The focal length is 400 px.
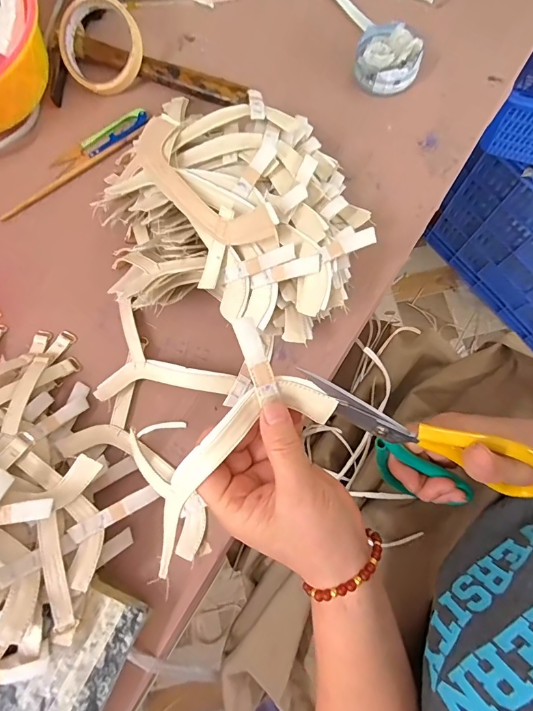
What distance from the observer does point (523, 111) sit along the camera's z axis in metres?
0.666

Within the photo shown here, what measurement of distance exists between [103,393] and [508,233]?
95.4 centimetres

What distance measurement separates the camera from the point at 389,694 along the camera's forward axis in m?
0.250

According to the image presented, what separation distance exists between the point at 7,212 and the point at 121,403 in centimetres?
24.7

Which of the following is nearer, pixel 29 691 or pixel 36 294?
pixel 29 691

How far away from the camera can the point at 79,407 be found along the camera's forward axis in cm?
37.7

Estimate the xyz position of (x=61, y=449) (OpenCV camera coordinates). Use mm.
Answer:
(-177, 81, 347)

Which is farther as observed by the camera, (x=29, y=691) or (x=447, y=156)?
(x=447, y=156)

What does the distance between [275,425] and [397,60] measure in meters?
0.418

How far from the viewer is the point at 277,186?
0.363m

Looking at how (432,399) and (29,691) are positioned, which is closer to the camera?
(29,691)

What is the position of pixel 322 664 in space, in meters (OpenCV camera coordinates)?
(0.035, 0.196, 0.254)

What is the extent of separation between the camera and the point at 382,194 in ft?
1.398

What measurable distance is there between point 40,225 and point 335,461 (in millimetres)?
392

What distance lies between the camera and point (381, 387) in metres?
0.418

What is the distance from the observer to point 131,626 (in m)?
0.314

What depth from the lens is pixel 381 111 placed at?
1.478 feet

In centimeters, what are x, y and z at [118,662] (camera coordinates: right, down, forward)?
(-11.3, 23.5, 30.8)

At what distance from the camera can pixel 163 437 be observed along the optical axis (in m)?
0.377

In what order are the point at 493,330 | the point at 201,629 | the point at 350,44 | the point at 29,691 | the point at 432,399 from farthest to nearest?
the point at 493,330 → the point at 201,629 → the point at 350,44 → the point at 432,399 → the point at 29,691

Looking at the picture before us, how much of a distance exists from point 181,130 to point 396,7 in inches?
13.12

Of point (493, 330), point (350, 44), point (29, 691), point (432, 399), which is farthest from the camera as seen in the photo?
point (493, 330)
